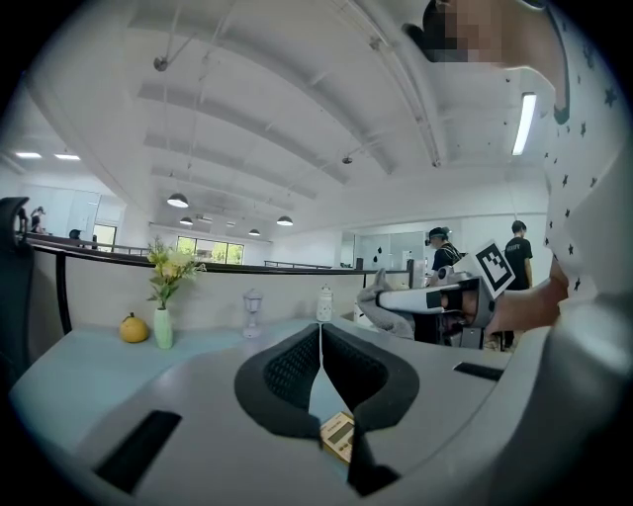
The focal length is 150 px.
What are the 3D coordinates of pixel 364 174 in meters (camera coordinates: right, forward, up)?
(1.364, 3.956, 2.252)

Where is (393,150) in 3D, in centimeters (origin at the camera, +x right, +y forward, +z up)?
(172.3, 281.0, 230.8)

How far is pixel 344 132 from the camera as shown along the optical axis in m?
2.578

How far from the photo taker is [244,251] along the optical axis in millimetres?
5586

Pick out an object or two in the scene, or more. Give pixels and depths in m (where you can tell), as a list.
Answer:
- calculator (338,435)
- cloth (396,320): 0.153 m

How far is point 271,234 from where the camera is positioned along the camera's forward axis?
5753mm

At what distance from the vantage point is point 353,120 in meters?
2.214

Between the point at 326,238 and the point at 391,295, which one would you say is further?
the point at 326,238

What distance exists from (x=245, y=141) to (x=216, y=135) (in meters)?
0.717

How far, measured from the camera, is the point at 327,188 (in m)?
4.891

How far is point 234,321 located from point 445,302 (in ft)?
2.293

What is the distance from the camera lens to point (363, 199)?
13.680 ft

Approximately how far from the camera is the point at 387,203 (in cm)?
366.6

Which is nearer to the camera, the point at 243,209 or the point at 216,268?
the point at 216,268

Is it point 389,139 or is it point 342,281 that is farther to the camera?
point 389,139

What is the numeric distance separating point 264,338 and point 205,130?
4.173 m

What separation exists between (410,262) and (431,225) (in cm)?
191.9

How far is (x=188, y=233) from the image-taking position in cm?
452.0
